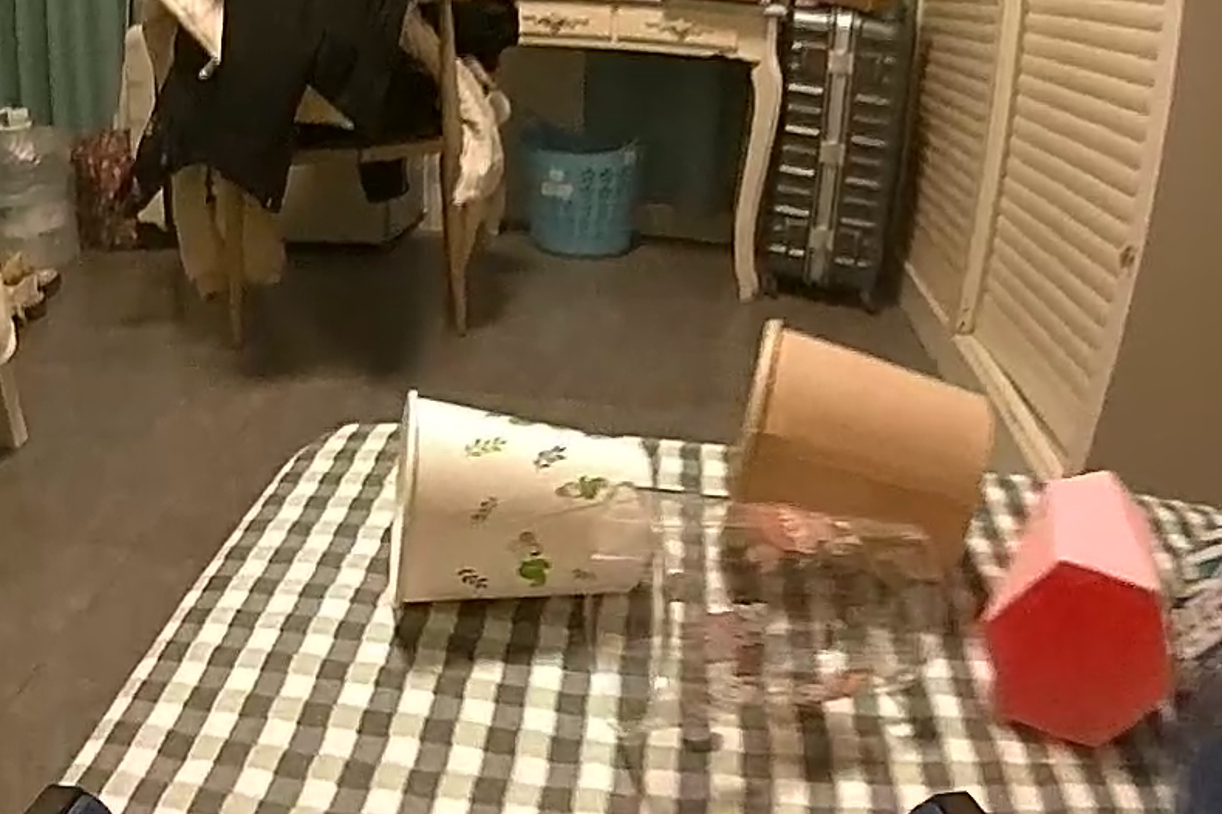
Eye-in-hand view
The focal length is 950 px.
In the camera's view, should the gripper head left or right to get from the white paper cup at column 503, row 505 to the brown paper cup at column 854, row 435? right
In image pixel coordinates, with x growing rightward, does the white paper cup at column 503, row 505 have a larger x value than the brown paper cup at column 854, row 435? no
